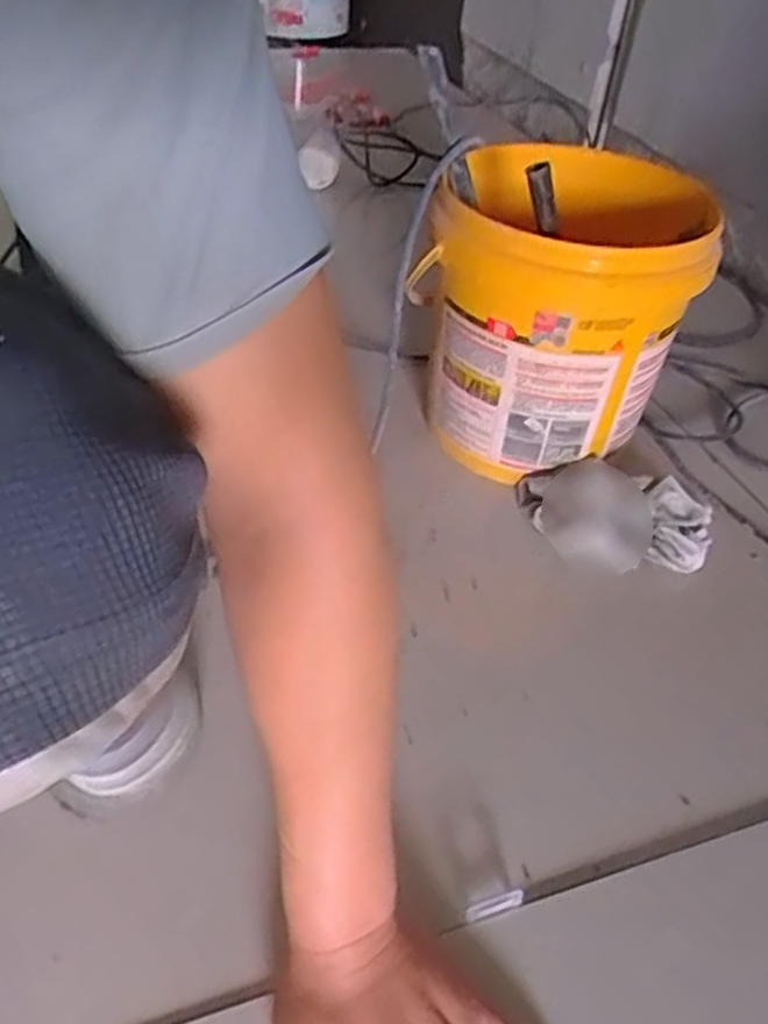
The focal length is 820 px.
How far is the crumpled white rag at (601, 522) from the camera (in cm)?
72.9
